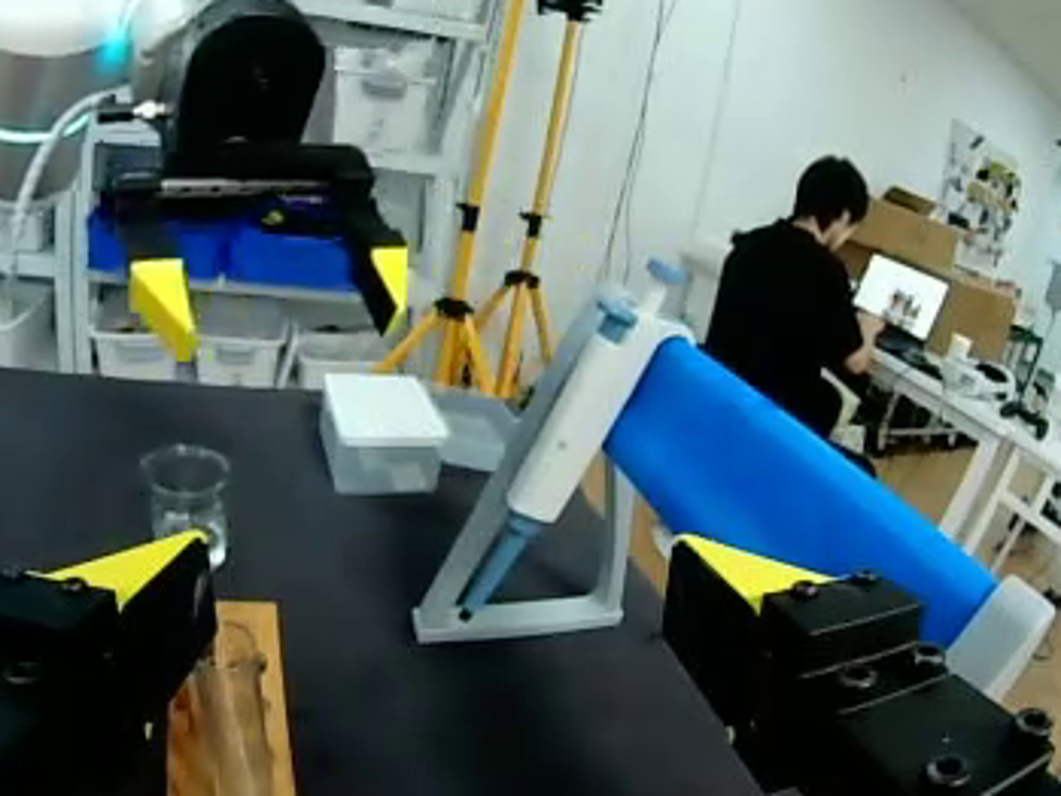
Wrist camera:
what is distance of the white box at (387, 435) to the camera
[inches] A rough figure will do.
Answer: About 23 inches.
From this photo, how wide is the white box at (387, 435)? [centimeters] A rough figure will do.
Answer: About 12 centimeters.
